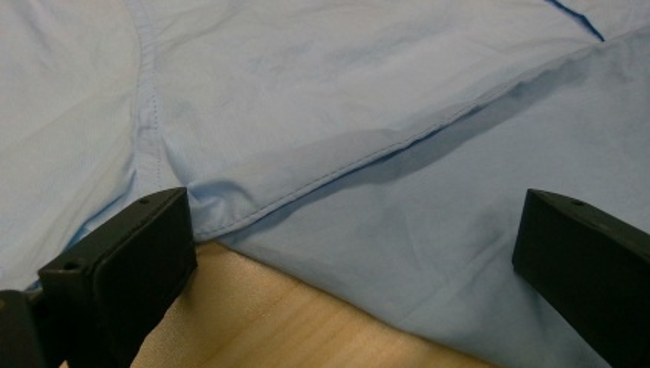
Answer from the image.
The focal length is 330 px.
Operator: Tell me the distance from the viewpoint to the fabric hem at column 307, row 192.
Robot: I'd say 3.7 in.
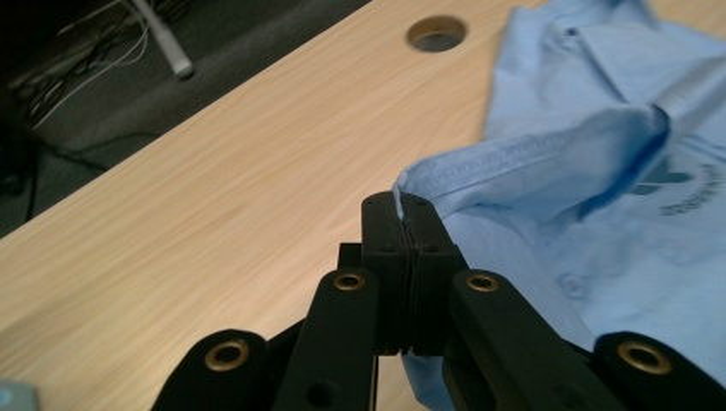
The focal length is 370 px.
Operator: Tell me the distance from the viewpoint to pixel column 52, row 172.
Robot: I'd say 49.2 in.
